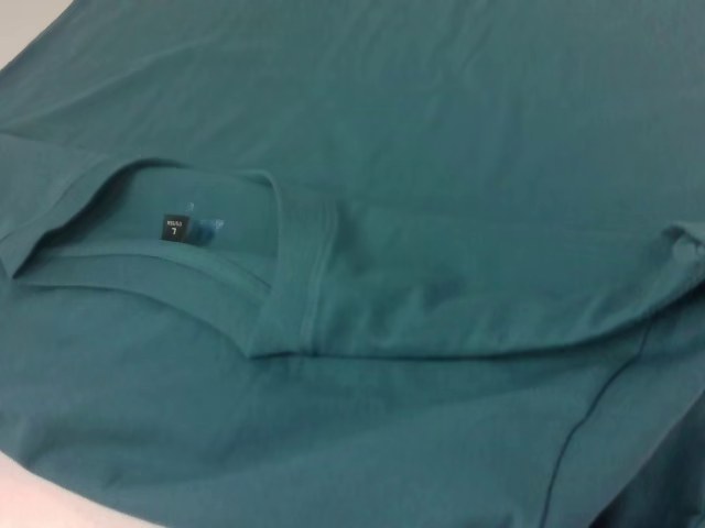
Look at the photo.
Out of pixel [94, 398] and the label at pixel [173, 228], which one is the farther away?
The label at pixel [173, 228].
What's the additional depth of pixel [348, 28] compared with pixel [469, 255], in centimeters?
15.7 cm.
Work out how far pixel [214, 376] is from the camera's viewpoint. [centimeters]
29.2 cm.
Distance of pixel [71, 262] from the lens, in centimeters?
36.9 cm.
